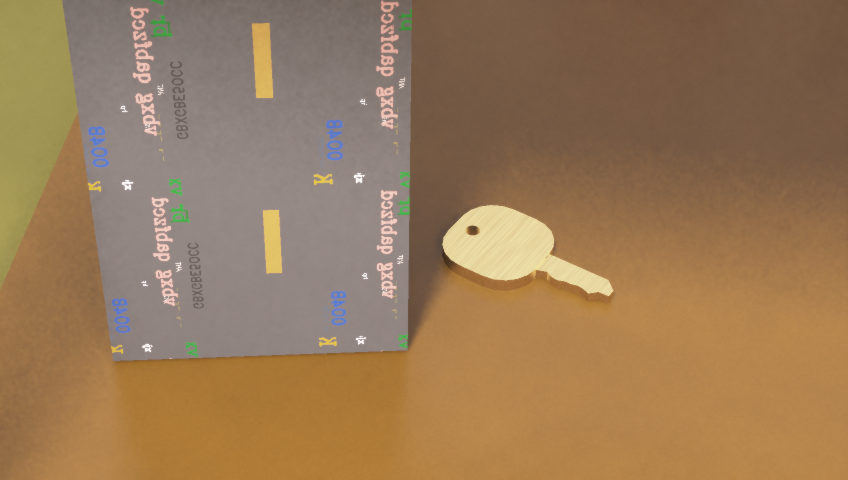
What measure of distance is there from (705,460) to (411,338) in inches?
3.18

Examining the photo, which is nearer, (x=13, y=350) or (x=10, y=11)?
(x=13, y=350)

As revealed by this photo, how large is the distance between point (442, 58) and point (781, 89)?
102 millimetres

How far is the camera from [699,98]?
1.772ft

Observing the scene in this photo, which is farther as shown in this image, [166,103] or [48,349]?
[48,349]

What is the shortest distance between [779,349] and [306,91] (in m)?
0.144

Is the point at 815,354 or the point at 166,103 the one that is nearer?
the point at 166,103

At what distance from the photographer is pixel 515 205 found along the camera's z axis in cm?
50.3

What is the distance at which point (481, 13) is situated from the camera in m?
0.571

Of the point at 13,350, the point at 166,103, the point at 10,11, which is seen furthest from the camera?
the point at 10,11

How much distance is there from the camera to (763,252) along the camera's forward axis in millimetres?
490

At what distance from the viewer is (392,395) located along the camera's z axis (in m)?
0.449

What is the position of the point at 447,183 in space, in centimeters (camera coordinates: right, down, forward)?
(0.7, -1.6, 51.0)

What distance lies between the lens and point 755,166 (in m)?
0.517

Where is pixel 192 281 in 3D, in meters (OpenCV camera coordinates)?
(-0.056, 0.010, 0.439)

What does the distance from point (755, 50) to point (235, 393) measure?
0.680ft

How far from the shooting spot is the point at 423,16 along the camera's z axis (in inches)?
22.41

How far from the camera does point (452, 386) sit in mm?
452

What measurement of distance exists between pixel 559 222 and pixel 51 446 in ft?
0.494

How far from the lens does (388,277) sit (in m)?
0.442

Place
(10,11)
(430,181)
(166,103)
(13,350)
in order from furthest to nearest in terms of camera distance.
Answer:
(10,11) → (430,181) → (13,350) → (166,103)

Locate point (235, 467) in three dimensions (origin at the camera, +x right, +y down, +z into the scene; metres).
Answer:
(-0.045, 0.054, 0.431)

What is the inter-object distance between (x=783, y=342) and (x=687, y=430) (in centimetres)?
4.1
